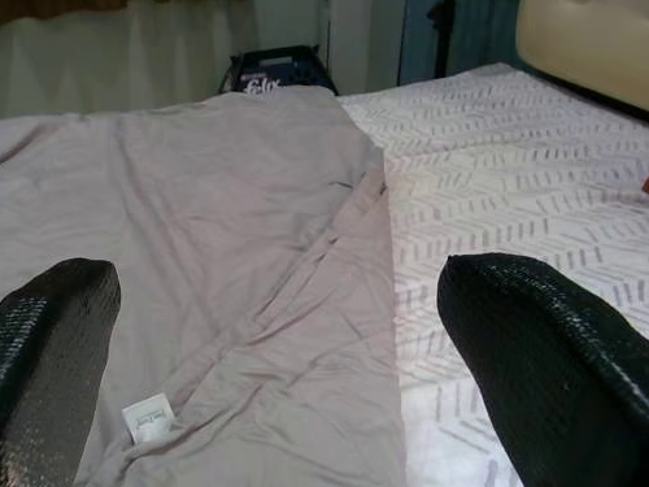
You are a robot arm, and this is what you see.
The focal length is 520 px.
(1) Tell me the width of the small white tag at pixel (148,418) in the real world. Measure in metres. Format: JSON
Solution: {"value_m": 0.036}
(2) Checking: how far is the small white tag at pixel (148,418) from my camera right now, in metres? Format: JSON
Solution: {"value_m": 0.404}
